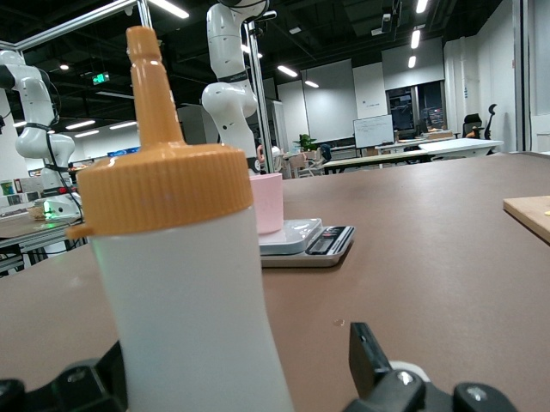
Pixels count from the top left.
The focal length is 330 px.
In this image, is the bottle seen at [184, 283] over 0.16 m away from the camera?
No
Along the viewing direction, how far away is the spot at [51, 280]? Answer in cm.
Around 55.8 cm
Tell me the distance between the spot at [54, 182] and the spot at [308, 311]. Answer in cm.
Around 158.5 cm
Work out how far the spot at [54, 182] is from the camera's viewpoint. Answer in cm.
Around 149.8 cm
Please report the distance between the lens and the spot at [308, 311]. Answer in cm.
Around 32.4 cm
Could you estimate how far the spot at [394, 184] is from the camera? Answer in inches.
Around 42.0 in
